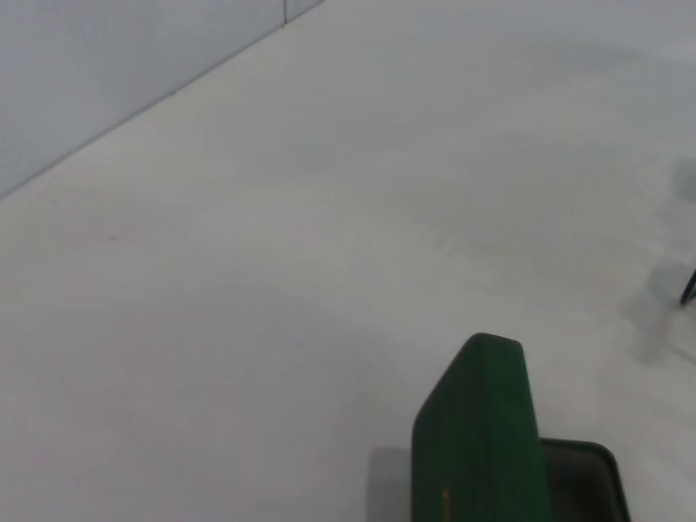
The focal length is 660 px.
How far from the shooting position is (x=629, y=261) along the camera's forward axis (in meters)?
0.399

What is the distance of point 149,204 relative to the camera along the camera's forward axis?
0.433 m

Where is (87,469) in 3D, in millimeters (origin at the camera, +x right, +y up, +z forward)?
(-119, -97, 314)

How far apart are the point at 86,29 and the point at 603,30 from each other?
427 millimetres

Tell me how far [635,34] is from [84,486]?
555mm

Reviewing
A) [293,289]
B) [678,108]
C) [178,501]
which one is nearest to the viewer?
[178,501]

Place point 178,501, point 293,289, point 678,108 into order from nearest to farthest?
1. point 178,501
2. point 293,289
3. point 678,108

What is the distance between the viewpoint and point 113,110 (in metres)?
0.458

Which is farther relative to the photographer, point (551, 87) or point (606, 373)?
point (551, 87)

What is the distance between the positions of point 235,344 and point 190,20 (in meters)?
0.252

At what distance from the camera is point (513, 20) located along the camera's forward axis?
1.950ft

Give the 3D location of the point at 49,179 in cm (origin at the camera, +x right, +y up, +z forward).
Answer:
(-19.4, 5.6, 44.4)

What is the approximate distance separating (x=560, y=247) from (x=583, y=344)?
7.2cm

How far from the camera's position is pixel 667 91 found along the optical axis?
533 millimetres

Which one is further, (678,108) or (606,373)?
(678,108)

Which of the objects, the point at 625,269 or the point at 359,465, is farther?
the point at 625,269

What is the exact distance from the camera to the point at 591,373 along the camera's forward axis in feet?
1.153

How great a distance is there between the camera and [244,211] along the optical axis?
43.1 cm

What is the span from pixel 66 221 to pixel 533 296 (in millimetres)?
290

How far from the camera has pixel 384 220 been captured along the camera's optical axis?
42.3 centimetres

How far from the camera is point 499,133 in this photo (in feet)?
1.594

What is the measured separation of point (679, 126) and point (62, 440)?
18.31 inches

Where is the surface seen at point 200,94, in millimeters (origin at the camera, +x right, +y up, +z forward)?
(-108, 131, 512)
